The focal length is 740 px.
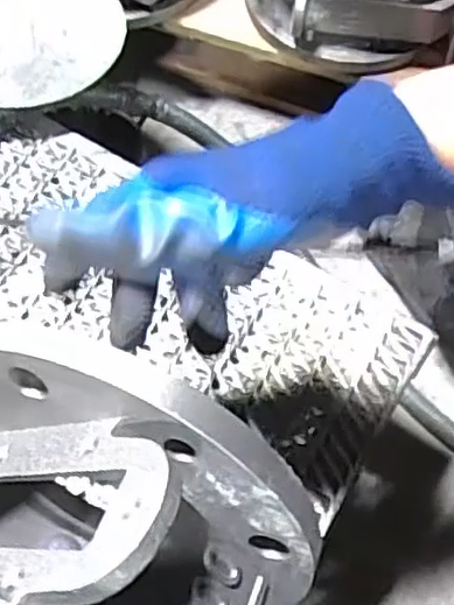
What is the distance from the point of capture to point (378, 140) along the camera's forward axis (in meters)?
0.278

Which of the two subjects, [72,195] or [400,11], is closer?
[72,195]

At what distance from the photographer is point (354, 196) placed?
281 mm

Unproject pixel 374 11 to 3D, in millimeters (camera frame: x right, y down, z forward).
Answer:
(140, -277, 682)

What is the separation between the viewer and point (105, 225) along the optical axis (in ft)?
0.889

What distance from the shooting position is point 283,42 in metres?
0.748

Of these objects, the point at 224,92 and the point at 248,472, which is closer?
the point at 248,472

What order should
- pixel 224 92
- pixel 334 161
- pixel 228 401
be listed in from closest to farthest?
pixel 334 161
pixel 228 401
pixel 224 92

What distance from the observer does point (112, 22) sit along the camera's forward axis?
602mm

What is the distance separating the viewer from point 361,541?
2.220 ft

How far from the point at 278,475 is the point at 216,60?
0.671 metres

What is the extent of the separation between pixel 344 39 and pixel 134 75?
0.275 metres

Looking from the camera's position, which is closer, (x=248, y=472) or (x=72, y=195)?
(x=248, y=472)

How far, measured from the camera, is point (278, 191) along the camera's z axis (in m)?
0.278

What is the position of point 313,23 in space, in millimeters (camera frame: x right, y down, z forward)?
(85, -275, 708)

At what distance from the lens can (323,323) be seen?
21.26 inches

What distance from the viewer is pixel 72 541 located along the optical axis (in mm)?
405

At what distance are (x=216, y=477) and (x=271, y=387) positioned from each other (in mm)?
220

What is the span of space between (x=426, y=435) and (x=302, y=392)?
9.69 inches

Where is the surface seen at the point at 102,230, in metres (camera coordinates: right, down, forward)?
(-0.046, -0.027, 0.270)

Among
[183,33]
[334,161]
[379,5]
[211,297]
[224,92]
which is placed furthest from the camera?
[224,92]

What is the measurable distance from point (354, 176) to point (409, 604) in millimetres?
497

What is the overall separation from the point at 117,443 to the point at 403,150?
155mm
